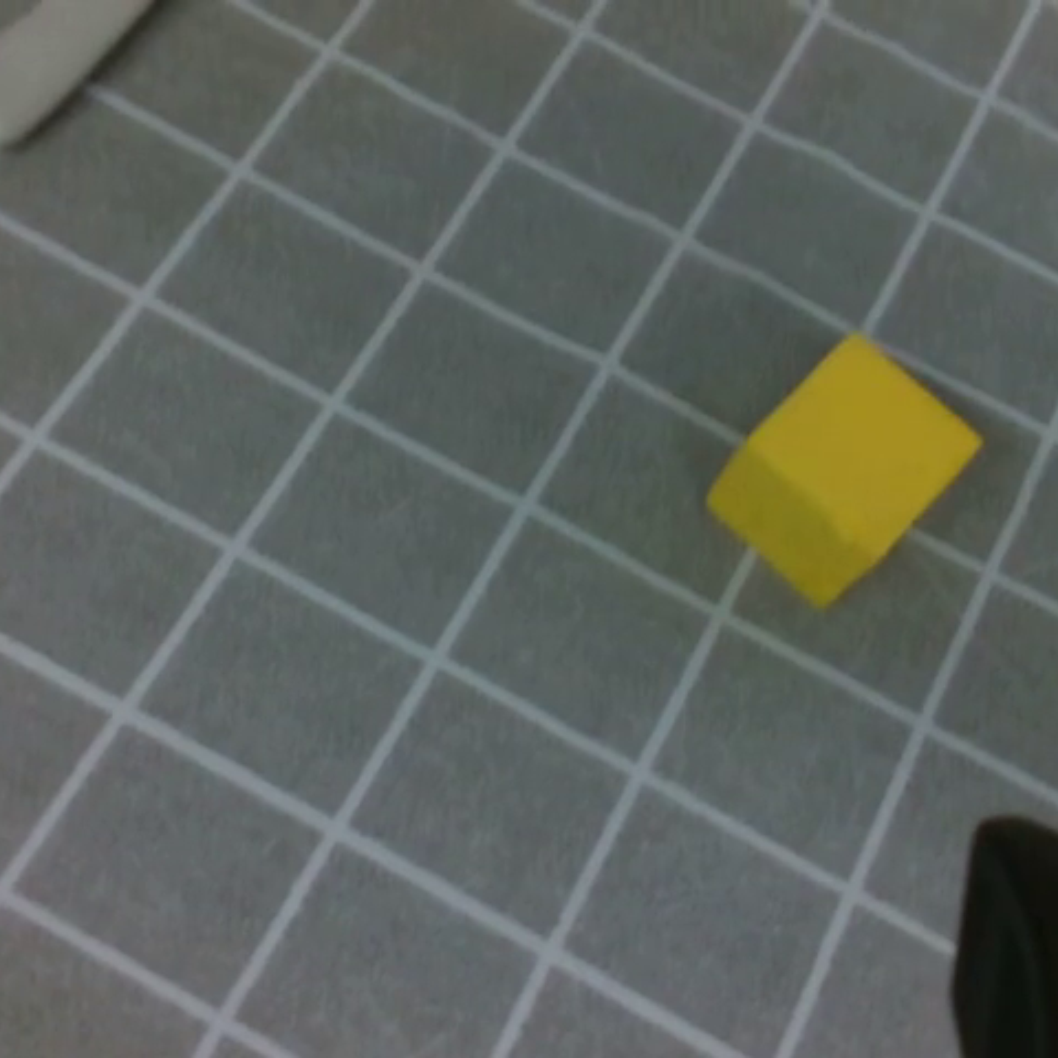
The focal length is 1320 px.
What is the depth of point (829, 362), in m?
0.27
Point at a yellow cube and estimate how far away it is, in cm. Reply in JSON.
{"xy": [845, 468], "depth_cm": 26.1}
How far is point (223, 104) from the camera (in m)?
0.32
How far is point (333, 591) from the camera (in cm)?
27.8
